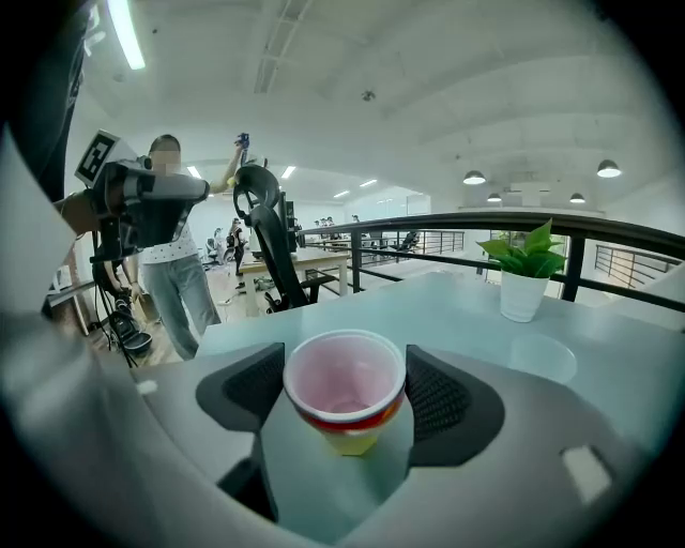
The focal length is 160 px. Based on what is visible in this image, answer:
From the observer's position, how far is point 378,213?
551.6 cm

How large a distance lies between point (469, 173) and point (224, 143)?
4.800 metres

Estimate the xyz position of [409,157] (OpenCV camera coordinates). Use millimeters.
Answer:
(1789, -3029, 3688)

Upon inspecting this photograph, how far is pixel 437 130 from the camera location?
116.50 inches

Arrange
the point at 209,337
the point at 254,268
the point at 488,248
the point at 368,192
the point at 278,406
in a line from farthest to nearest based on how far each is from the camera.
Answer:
the point at 368,192, the point at 254,268, the point at 488,248, the point at 209,337, the point at 278,406

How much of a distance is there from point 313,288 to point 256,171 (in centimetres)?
74.6

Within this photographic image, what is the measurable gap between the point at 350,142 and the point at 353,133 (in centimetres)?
24.0

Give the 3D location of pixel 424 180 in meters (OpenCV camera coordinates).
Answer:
(2.478, -2.734, 4.276)

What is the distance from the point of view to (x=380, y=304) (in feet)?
1.322

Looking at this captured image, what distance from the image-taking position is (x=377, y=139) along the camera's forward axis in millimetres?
3066

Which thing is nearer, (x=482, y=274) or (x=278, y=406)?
(x=278, y=406)

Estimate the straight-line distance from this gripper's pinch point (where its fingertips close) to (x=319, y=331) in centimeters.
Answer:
20.2

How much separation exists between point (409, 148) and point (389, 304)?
4.870 m

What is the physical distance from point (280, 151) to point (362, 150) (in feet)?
5.712

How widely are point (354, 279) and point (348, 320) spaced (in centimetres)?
115.8

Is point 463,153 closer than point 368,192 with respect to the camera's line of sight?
Yes

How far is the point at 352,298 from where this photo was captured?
45.1cm

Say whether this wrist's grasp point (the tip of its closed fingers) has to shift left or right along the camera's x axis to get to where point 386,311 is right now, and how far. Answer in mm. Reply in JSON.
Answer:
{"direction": "right", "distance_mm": 108}

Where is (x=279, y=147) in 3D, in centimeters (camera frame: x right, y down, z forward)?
(-106.8, -207.1, 224.4)

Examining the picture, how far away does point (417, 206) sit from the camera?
5.164 m

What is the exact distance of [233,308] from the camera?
7.234ft

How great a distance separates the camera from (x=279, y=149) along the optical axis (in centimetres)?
225.6

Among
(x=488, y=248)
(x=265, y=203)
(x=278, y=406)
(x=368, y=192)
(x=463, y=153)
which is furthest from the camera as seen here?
(x=368, y=192)

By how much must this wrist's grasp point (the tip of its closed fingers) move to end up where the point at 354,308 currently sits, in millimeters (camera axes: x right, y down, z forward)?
(35, 42, 280)

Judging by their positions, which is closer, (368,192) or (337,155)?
(337,155)

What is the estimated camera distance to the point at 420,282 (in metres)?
0.560

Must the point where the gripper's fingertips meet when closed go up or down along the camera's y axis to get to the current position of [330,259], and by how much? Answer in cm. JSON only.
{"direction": "up", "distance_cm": 13.0}
